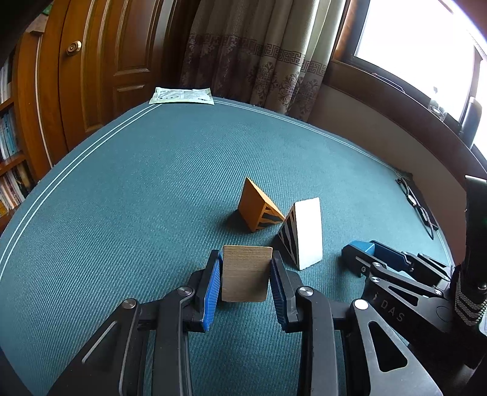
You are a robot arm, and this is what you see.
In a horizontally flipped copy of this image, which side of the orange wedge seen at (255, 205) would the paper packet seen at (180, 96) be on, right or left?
right
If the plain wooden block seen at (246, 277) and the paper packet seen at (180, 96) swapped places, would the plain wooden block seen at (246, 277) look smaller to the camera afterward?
yes
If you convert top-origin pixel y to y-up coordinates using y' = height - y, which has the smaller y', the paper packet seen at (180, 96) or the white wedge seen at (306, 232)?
the white wedge
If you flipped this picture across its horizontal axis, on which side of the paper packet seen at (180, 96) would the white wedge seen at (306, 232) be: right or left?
right
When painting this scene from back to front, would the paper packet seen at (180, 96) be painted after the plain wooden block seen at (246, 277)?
no
